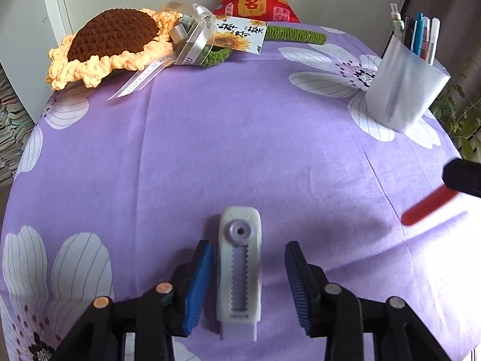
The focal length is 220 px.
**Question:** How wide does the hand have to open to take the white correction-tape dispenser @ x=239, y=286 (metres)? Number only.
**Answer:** 0.023

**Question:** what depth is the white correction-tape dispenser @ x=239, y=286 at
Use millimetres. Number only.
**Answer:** 111

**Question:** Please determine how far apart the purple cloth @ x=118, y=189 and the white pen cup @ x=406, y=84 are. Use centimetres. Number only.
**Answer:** 27.6

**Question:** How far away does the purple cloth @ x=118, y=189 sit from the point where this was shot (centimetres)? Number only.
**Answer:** 14.5

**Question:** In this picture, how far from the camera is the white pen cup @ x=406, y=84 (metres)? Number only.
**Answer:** 0.158

